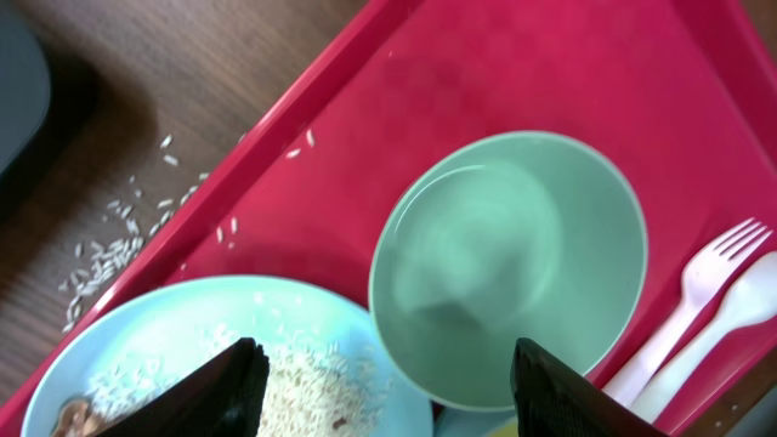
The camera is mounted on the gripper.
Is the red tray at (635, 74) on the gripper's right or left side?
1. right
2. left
1
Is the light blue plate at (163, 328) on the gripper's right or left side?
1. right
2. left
2
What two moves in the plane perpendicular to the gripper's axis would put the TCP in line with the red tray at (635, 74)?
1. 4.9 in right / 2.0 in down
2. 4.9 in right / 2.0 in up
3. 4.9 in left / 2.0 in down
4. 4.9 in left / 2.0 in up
2
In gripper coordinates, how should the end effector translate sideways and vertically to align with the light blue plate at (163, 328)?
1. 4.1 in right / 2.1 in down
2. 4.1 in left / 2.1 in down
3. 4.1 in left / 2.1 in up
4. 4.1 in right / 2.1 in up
2
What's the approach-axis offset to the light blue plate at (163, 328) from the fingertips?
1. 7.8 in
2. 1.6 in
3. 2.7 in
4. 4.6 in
3
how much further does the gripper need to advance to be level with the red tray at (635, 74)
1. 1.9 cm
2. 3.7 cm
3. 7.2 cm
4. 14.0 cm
4
